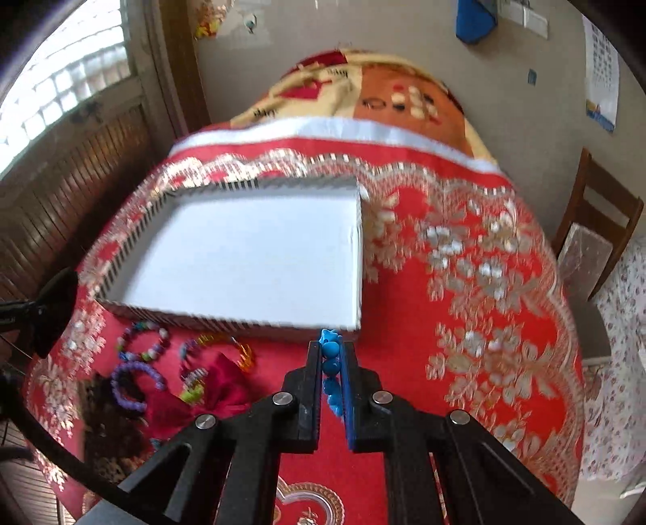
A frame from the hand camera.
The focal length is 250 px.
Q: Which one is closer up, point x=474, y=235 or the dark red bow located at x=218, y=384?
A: The dark red bow located at x=218, y=384.
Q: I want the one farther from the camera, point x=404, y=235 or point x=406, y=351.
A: Point x=404, y=235.
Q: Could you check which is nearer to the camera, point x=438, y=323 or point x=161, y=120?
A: Point x=438, y=323.
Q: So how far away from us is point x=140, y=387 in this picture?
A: Approximately 19.2 cm.
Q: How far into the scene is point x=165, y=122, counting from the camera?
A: Approximately 53.9 cm.
